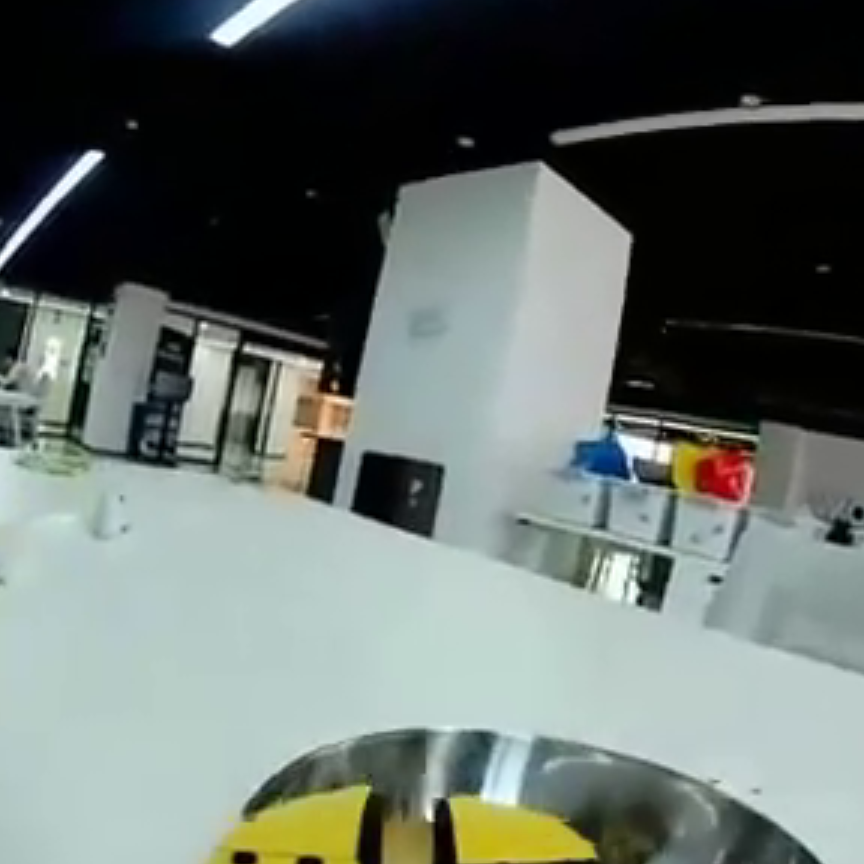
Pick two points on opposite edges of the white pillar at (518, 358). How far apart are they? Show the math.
Real size ≈ 140.9 cm
Endpoints: (371, 328), (609, 378)
Apparent size = sqrt((609 - 371)^2 + (378 - 328)^2) = 243 px
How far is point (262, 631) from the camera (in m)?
0.60
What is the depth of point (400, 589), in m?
0.90
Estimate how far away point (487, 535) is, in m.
3.00
